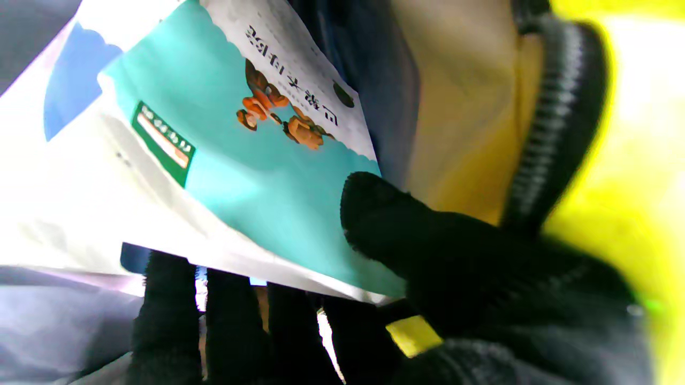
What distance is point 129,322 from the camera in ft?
0.53

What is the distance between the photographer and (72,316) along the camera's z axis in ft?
0.46

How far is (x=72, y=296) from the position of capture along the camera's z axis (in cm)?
14.1

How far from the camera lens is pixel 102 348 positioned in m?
0.15

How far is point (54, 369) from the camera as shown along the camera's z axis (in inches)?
5.29

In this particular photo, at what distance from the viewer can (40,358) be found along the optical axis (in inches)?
5.16

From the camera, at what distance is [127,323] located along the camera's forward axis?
15.9 cm
